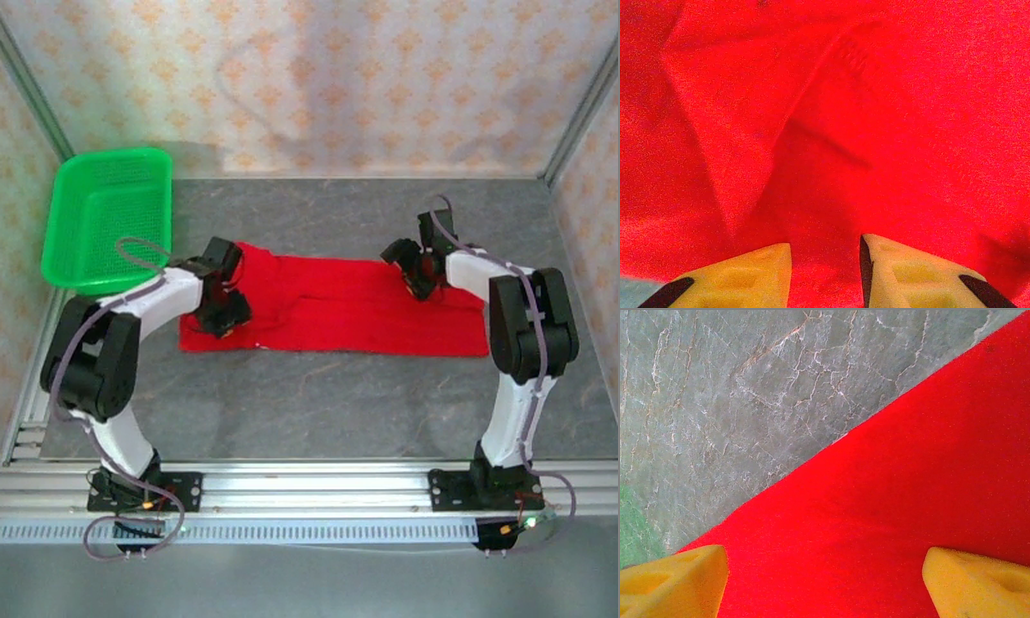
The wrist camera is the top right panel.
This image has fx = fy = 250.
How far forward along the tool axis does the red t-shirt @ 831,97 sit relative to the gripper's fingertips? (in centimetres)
For the fingertips to be even with the red t-shirt @ 831,97, the arm must advance 2 cm.

